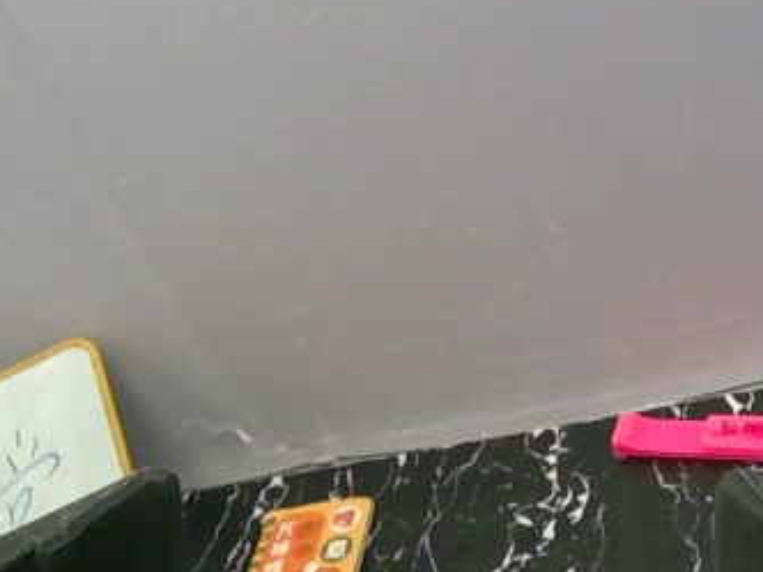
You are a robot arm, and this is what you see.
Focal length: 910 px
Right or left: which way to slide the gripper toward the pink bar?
Right

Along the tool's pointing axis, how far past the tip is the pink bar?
21.5 cm

